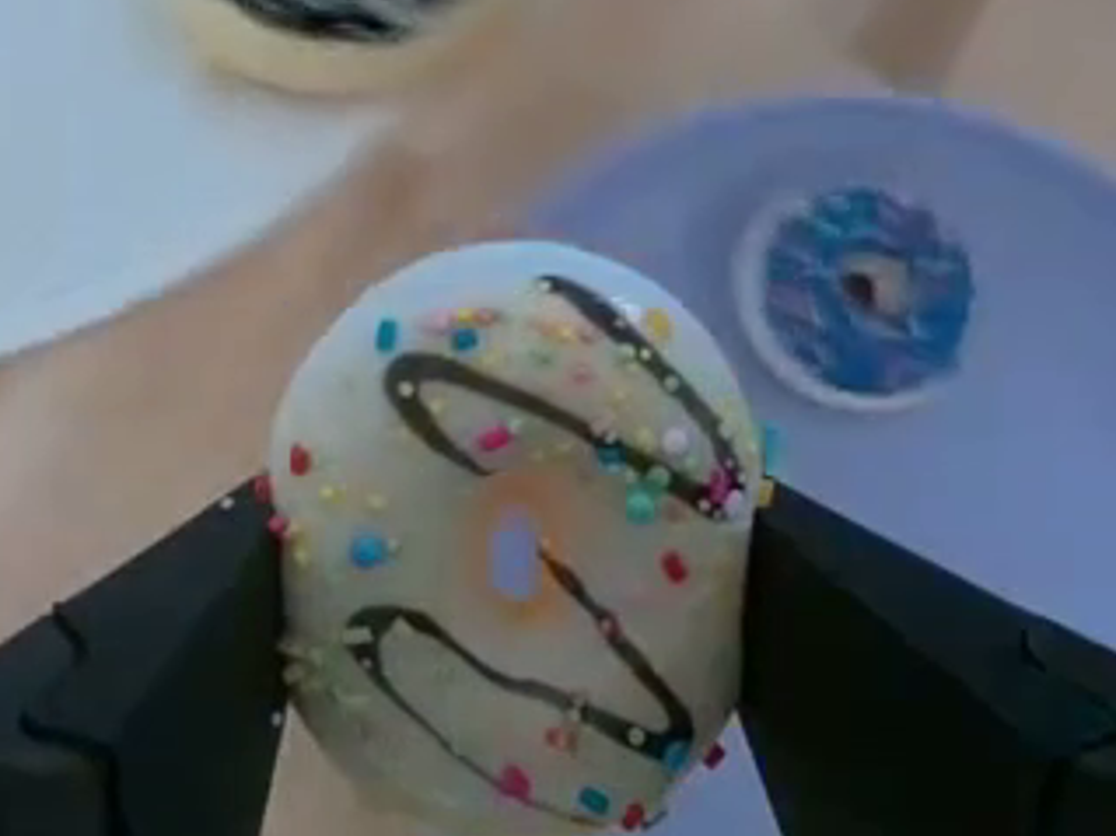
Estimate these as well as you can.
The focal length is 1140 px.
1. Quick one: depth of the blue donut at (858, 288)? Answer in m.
0.231 m
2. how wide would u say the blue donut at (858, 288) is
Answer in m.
0.049 m
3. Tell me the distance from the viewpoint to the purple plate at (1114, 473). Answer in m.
0.233 m
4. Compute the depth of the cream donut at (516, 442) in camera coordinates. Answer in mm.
90 mm
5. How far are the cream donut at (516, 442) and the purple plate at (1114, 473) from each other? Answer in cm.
20.0 cm
